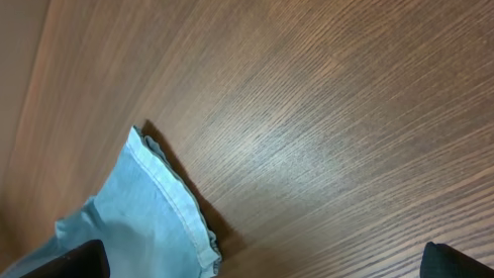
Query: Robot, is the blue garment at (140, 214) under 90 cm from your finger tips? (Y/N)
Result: Y
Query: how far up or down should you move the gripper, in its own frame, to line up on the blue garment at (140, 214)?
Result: down: 21.1 cm
